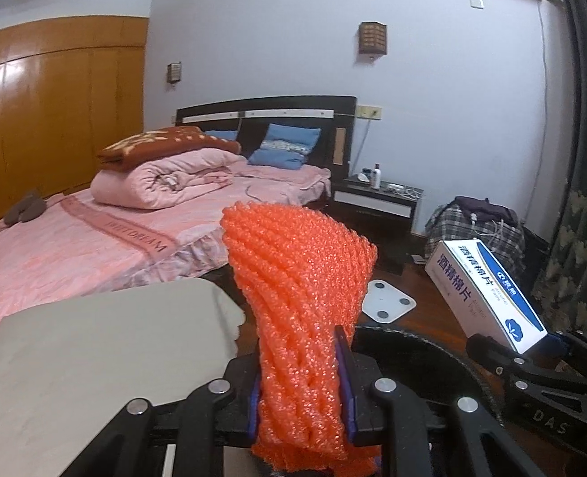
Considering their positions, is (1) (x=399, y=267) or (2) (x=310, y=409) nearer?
(2) (x=310, y=409)

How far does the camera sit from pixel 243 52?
1.96 m

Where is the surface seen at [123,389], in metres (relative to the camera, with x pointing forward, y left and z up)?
(0.286, 0.240, -0.203)

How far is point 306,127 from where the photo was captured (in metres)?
1.84

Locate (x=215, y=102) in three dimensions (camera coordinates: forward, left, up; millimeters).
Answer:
(2264, 718, 1270)

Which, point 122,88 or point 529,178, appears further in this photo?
point 122,88

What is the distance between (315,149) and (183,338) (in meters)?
1.68

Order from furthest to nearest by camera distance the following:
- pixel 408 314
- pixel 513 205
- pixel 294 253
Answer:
pixel 513 205 → pixel 408 314 → pixel 294 253

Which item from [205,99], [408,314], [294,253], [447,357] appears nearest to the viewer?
[294,253]

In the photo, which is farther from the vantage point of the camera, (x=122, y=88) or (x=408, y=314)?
(x=122, y=88)

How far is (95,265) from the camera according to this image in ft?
2.29

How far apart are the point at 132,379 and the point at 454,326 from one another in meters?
1.29

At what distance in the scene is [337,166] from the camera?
1.82 meters

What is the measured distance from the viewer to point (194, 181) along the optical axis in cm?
129.4

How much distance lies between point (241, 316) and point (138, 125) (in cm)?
343.3

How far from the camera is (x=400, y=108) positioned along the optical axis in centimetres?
153.9

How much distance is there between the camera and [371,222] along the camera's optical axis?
4.927 feet

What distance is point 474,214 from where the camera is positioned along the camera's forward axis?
1.26 metres

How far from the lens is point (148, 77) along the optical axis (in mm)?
2668

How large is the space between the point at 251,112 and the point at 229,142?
0.80 metres

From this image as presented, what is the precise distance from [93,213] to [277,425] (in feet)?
4.89

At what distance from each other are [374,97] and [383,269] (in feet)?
3.71

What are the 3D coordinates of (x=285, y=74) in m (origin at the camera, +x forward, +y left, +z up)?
(1.848, 0.069, 1.271)
